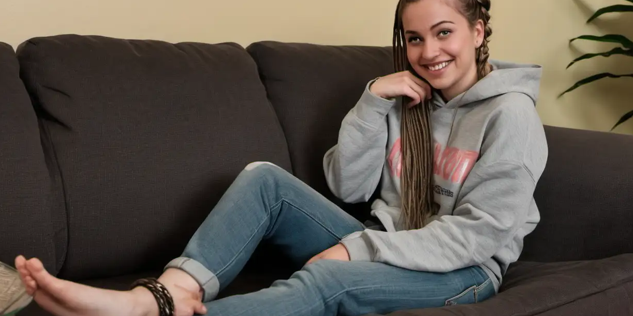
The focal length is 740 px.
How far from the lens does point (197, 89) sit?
163 centimetres

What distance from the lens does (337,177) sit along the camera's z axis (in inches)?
64.8

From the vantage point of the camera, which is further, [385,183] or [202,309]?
[385,183]

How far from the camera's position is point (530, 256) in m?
1.64

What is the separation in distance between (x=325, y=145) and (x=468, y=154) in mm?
408

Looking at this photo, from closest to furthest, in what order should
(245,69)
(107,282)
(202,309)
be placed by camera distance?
(202,309) → (107,282) → (245,69)

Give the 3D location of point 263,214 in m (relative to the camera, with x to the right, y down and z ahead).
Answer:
(-0.10, 0.11, 1.40)

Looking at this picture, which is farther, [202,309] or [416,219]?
[416,219]

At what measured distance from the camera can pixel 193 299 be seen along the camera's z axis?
1.14 m

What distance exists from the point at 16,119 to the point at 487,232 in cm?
92

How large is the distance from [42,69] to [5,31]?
30 cm

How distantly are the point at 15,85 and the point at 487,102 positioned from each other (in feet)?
3.11

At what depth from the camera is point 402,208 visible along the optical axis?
5.05ft

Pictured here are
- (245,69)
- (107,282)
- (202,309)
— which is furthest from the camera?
(245,69)

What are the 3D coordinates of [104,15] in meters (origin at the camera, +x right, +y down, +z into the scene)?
(-0.53, -0.35, 1.86)

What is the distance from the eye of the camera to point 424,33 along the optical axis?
1.51 metres

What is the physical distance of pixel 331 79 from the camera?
5.93 ft

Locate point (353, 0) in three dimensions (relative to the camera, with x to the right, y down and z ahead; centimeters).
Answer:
(11, -48, 224)

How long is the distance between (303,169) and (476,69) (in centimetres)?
46

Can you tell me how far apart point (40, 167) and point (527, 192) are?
0.93 m

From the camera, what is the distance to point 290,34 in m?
2.14

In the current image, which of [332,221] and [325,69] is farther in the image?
[325,69]

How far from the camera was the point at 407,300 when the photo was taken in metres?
1.30
